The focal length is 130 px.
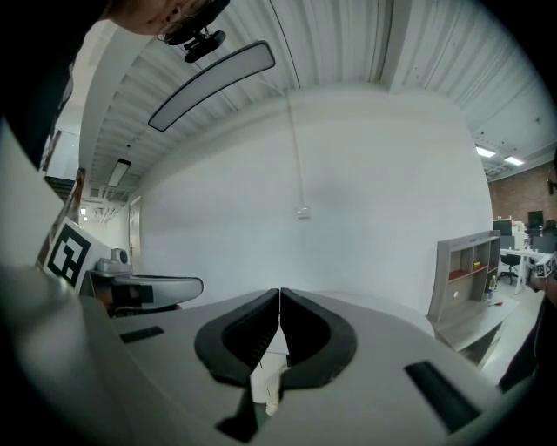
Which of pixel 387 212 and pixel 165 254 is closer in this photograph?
pixel 387 212

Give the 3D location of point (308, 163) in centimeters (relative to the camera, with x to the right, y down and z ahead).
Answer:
(21.2, -43.0, 90.5)

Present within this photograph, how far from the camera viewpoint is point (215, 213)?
117.8 cm

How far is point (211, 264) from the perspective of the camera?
1176 mm

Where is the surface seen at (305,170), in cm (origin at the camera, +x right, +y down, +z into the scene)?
(18.6, -37.7, 91.3)

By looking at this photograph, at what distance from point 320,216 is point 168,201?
1966 mm

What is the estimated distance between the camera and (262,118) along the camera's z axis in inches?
41.64

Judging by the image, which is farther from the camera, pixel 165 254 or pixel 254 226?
pixel 165 254

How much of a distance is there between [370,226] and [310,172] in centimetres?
55.7

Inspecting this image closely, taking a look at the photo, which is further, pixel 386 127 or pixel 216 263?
pixel 216 263

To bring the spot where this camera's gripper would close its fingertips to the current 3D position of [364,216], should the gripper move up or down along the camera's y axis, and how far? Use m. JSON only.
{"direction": "up", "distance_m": 0.088}

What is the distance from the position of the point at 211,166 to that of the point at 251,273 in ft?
3.69

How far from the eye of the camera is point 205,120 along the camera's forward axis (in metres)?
1.22

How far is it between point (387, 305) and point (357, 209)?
726 millimetres

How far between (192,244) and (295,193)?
1213mm

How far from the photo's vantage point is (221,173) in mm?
1176

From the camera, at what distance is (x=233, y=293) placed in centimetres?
108.5

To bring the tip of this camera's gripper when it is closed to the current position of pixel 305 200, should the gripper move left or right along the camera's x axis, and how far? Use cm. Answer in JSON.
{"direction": "right", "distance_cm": 18.6}

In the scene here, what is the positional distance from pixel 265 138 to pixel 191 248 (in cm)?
136.1

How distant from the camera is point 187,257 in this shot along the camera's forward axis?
1.32 meters

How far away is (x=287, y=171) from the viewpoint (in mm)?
957

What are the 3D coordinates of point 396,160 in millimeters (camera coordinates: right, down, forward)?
(823, -432, 694)

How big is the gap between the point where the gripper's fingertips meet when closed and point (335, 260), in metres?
0.83

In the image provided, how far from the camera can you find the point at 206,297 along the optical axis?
3.994 ft

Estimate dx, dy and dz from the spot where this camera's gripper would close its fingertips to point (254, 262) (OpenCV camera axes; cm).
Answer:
(-19.4, 27.4, 91.1)
